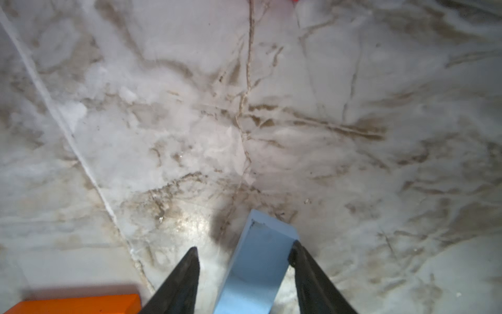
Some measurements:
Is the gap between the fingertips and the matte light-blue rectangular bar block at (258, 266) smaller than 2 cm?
yes
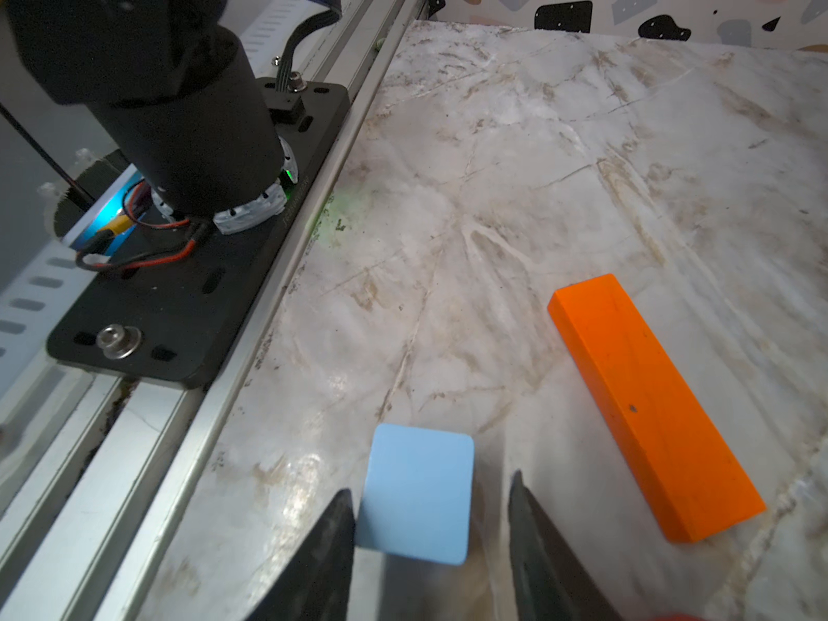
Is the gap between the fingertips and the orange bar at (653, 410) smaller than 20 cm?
yes
